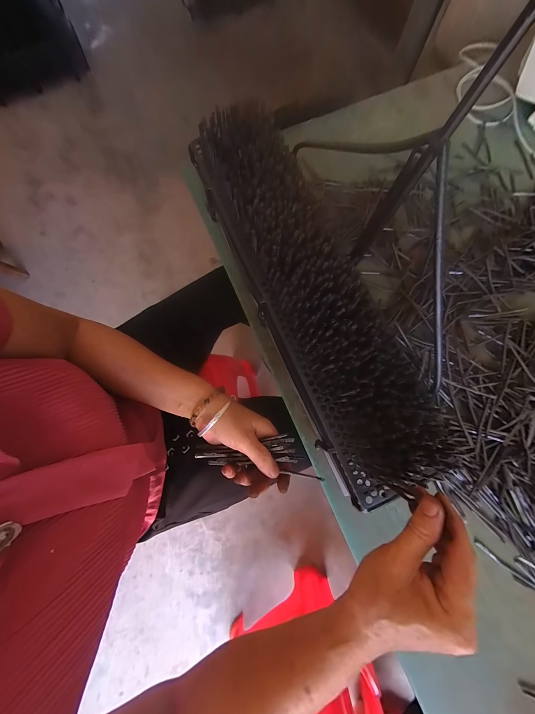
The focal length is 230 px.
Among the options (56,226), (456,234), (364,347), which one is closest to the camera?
(364,347)

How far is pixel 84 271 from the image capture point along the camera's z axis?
111.8 cm

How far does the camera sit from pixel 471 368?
1.252 ft

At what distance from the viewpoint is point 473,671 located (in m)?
0.315

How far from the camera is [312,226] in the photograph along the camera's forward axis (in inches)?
12.21

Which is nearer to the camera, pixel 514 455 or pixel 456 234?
pixel 514 455

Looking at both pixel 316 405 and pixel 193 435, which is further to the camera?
pixel 193 435

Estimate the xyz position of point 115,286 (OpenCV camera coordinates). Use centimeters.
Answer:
(-72.4, -33.4, 109.2)

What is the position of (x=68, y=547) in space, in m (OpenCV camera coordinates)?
(-0.155, 0.149, 0.179)

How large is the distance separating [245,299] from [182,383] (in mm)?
199

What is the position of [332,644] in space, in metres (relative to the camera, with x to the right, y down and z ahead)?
(0.051, 0.227, 0.182)

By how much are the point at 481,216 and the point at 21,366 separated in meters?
0.740

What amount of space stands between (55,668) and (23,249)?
5.122 feet

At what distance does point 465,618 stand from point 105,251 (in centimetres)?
155.5

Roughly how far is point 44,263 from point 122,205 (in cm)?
47.1

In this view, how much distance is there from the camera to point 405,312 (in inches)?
15.70

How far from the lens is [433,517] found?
0.610 ft

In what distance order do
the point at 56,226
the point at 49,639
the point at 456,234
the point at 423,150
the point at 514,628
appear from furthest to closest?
the point at 56,226 > the point at 456,234 > the point at 514,628 > the point at 423,150 > the point at 49,639

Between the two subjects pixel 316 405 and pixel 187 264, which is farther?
pixel 187 264

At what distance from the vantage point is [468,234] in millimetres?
443

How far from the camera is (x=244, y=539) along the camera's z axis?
34.37 inches

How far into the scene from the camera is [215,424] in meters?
0.257

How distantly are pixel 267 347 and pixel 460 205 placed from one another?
47.9cm
